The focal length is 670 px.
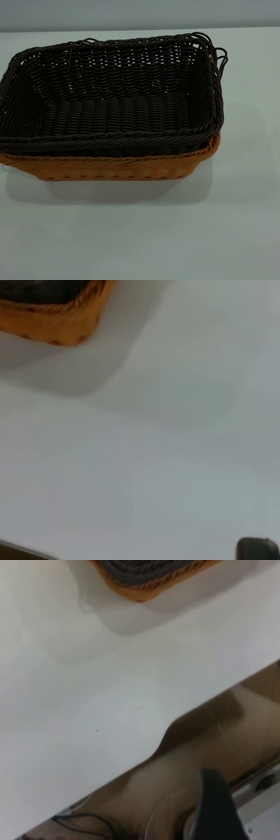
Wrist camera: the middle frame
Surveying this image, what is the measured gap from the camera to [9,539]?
1.538ft

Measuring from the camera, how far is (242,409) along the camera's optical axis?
0.495 metres

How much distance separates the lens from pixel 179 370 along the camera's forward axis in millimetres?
511

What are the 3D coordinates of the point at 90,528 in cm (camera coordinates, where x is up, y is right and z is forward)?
(-7.5, -3.4, 46.8)

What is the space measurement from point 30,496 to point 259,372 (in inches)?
7.61

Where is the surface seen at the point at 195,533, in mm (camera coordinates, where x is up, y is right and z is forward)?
(-78, 39, 461)

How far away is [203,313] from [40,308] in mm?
144

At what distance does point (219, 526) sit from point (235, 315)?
17.1cm

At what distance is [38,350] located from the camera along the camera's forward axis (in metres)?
0.525

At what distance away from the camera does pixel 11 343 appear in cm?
52.9

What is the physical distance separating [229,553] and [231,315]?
0.189m

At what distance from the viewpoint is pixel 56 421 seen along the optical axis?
50.1cm

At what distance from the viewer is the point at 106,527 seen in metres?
0.467

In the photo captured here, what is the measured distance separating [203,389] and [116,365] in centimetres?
7.0

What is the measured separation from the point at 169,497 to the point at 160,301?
0.164m

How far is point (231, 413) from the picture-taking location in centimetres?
49.4

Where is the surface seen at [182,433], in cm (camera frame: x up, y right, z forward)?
(-1.0, 3.2, 49.1)

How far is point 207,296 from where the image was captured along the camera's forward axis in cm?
53.5
